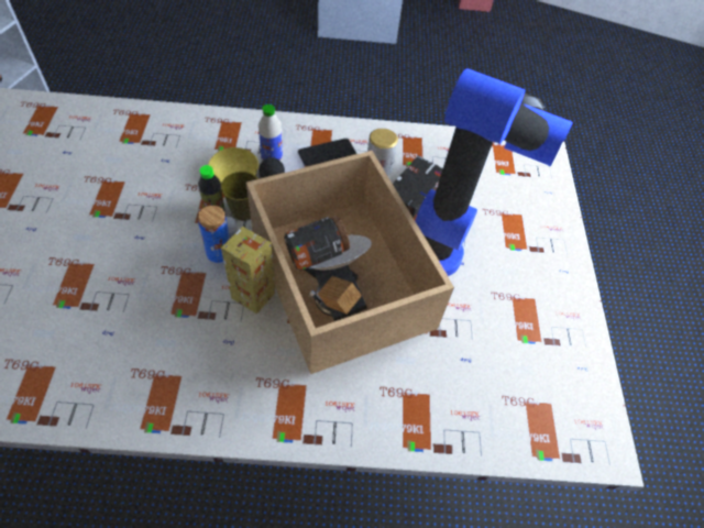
Question: Using depth, how far is the can at <384, 147> from the bowl at <233, 162> (m)?
Answer: 0.40 m

Question: Using depth, how far is pixel <81, 348> from the box at <417, 183> (m)?
Answer: 0.86 m

Question: Using depth, how far is pixel <585, 153> from pixel <262, 289> (m)?
Answer: 1.94 m

Question: Using depth, how far is pixel <475, 232> from pixel <277, 129> (m)?
Answer: 0.55 m

Question: Using depth, how far is pixel <405, 250> from pixel <216, 114> (m)?
Answer: 0.71 m

